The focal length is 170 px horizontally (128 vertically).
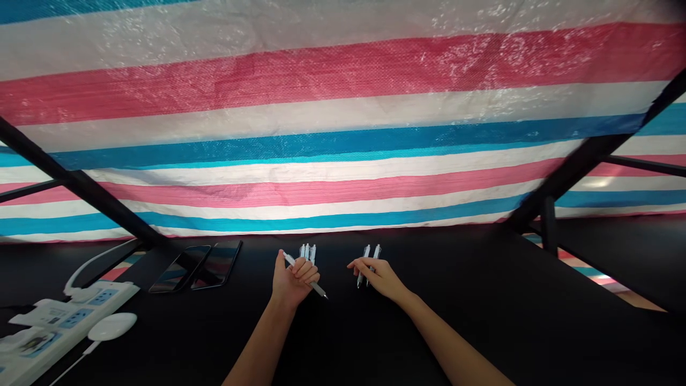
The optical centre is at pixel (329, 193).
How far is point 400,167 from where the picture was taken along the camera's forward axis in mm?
331

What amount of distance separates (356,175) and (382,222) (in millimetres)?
227

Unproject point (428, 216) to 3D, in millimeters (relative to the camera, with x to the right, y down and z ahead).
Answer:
(276, 84, 470)

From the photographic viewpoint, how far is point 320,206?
398mm

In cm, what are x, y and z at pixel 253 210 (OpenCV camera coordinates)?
(-18.0, 5.3, 40.2)

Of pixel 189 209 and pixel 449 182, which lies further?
pixel 189 209

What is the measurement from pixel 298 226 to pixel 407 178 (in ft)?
1.060

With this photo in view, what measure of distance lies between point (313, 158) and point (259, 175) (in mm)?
133

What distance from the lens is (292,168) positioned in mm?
339

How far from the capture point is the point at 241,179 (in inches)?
14.50

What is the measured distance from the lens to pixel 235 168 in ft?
1.161

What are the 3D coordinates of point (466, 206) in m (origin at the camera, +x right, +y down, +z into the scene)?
(0.372, 0.046, 0.457)

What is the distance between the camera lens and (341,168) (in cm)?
33.1

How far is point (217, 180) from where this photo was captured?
1.225ft

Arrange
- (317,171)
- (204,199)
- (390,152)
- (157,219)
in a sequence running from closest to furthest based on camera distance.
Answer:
(390,152)
(317,171)
(204,199)
(157,219)

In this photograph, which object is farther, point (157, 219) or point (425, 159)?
point (157, 219)

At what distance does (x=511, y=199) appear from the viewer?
0.476 metres

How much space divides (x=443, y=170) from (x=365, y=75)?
0.264 meters

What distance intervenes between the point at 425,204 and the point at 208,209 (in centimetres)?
53.4

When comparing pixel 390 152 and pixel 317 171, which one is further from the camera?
pixel 317 171

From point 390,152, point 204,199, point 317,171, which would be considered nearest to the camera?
point 390,152

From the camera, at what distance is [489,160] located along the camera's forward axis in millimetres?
342

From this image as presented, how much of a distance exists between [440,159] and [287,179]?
0.306m
